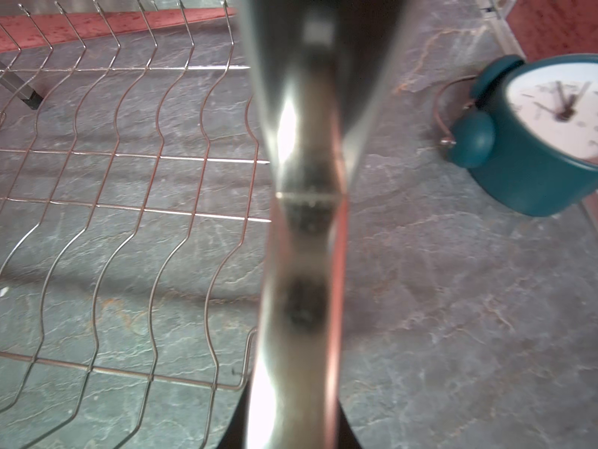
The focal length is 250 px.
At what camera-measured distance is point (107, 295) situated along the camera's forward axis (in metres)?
0.186

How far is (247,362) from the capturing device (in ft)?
0.556

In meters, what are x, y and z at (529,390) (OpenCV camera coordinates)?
(0.136, 0.092, 0.162)

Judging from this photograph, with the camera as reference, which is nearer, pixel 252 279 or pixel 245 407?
pixel 245 407

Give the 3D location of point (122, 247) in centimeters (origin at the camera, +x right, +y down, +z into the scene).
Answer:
(-14.5, 1.8, 19.8)

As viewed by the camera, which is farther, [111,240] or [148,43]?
[148,43]

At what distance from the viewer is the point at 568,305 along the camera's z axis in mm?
176

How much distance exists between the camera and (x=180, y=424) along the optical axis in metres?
0.159

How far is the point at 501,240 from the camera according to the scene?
191 millimetres

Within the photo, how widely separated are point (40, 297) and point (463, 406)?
30.7 cm

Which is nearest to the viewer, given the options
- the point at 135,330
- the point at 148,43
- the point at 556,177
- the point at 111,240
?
the point at 556,177

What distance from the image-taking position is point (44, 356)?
6.87 inches

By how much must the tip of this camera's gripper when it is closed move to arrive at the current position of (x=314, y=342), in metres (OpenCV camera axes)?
(0.010, -0.028, -0.049)

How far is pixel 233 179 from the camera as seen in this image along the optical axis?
21.4 centimetres

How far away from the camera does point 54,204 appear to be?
21.4cm

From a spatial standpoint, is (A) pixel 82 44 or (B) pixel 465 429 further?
(A) pixel 82 44

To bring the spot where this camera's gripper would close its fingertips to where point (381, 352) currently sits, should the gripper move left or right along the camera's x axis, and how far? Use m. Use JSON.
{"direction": "right", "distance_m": 0.060}

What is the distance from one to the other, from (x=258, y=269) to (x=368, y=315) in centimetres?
8.3

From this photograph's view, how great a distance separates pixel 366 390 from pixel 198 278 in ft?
0.442

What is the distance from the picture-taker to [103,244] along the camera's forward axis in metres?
0.200

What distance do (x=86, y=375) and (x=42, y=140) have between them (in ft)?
0.730

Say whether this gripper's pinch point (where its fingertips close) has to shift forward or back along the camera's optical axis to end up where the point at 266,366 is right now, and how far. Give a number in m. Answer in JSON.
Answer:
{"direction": "back", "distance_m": 0.049}

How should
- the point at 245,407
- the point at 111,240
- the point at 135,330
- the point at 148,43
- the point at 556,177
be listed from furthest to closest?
the point at 148,43 > the point at 111,240 > the point at 135,330 > the point at 556,177 > the point at 245,407

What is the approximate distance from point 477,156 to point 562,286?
0.097 m

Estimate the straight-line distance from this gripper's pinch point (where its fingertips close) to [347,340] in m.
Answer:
0.090

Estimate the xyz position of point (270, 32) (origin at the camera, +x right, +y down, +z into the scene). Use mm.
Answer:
(-4, -28, 38)

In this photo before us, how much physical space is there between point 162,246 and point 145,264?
18mm
